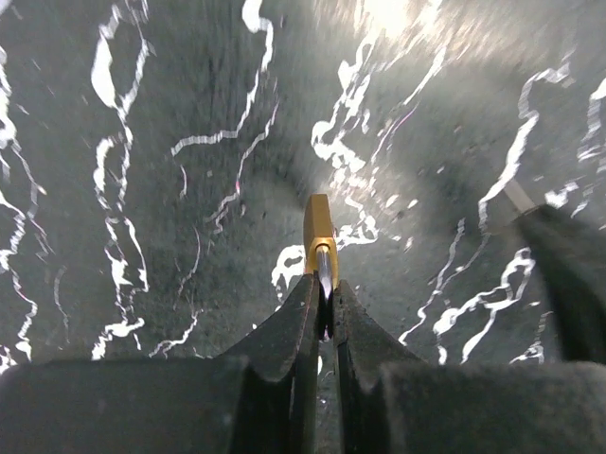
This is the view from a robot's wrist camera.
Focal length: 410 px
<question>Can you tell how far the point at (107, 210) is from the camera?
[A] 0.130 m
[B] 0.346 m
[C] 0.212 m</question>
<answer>C</answer>
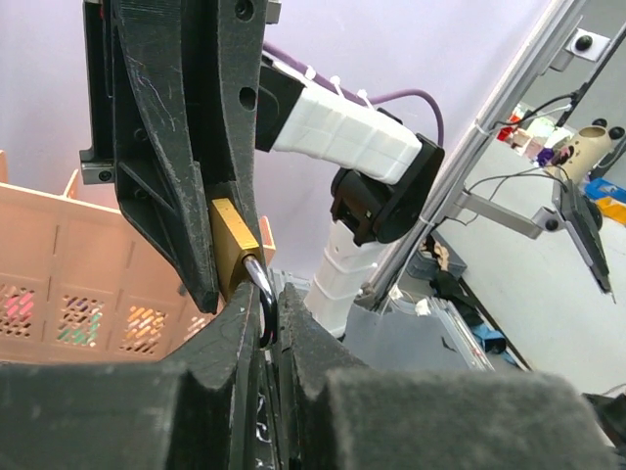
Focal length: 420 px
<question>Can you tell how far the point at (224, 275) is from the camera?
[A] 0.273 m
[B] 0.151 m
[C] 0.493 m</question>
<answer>B</answer>
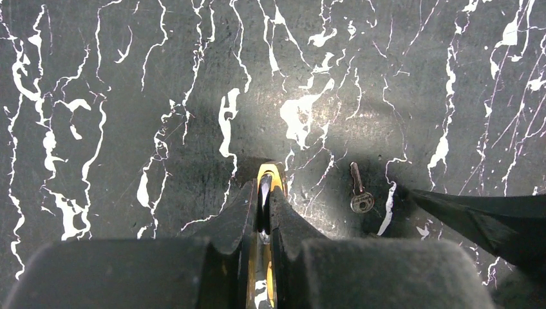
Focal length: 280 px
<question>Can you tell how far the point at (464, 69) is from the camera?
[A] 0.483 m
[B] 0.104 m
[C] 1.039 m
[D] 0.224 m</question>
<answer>D</answer>
